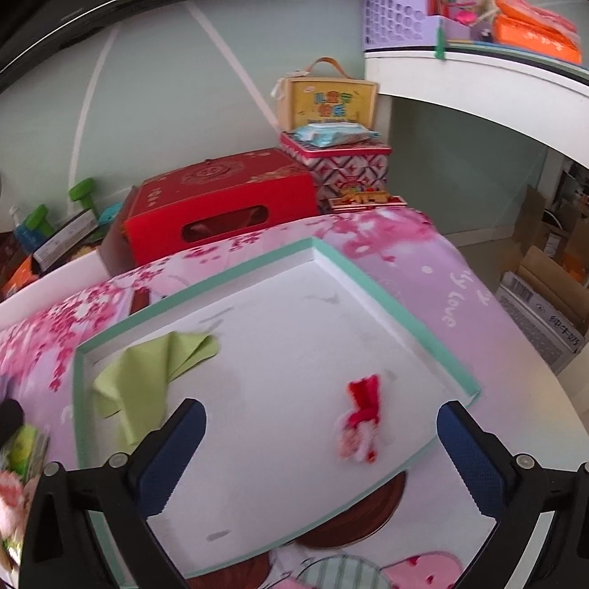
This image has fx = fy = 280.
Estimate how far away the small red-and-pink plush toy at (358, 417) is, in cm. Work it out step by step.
True size ≈ 2.5 cm
Edges: (341, 416), (379, 419)
Size in the image = √((379 - 341)² + (419 - 416)²) = 38 px
Depth = focal length · true size / size in the image = 280 · 2.5 / 38 = 18.4 cm
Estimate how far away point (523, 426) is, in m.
0.180
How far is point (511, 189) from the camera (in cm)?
100.9
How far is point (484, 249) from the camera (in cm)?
116.7
